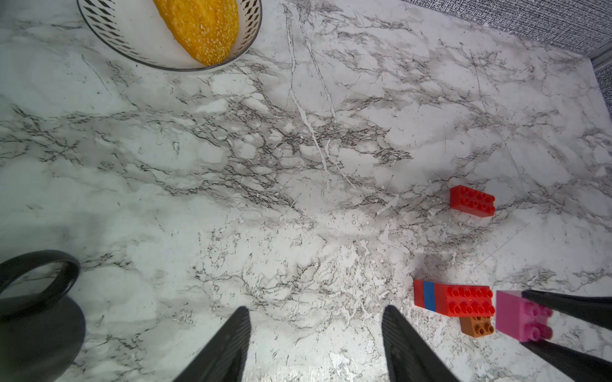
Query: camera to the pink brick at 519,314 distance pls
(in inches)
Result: about 6.3 inches
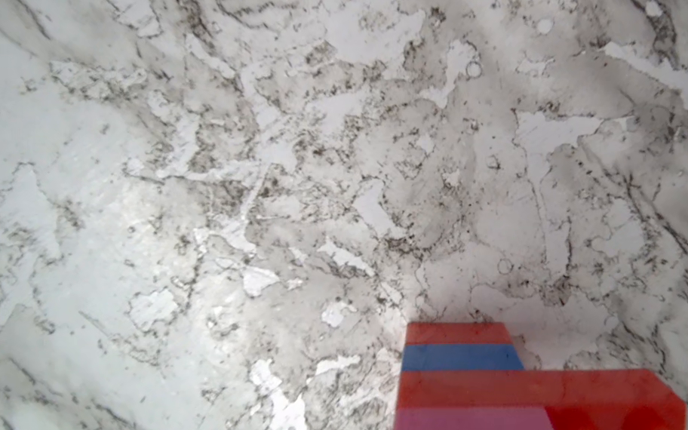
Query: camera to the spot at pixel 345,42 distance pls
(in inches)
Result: about 5.9 inches
